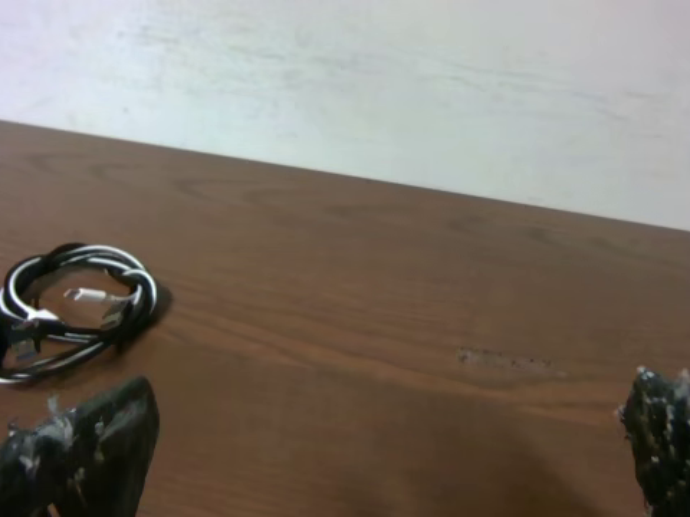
Let me know the depth of the surface at (426,104). No need to be exact.
From where the picture was taken, the surface at (426,104) is about 556 mm away.
Let me know the depth of the surface at (603,197). No need to be exact.
From the viewpoint of this photo, the surface at (603,197) is 555 mm away.
Estimate the distance from the camera to the surface at (285,170). No need to be exact.
Seen from the camera, the surface at (285,170) lies at a depth of 620 mm.
how far away is the surface at (184,303) from the camera in this shot
No need to be exact.
The range from the camera to the surface at (184,303) is 384 mm.
From the camera, how far is the surface at (111,145)? No need to be exact.
The distance between the lens and the surface at (111,145) is 657 mm.
Need depth of the surface at (94,89) from the camera. No need to be exact.
Seen from the camera, the surface at (94,89) lies at a depth of 651 mm.
Under 1400 mm from the camera, the surface at (46,95)?
Yes
What is the true 3D distance from the surface at (285,170) to the surface at (426,104)? No need to be exact.
Straight-line distance, the surface at (285,170) to the surface at (426,104): 200 mm.
